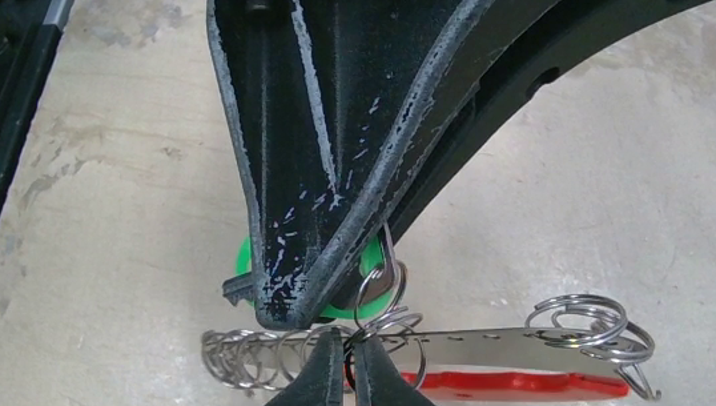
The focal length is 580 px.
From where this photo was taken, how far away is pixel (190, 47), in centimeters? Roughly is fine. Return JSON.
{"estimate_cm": 38}
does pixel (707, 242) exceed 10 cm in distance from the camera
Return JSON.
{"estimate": true}
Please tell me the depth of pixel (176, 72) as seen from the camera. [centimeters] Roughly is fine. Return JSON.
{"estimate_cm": 37}
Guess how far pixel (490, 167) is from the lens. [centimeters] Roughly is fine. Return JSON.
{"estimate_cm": 31}
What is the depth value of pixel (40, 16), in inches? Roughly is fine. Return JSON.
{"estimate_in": 16}
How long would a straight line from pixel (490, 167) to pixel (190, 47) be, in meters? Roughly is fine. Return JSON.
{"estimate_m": 0.21}
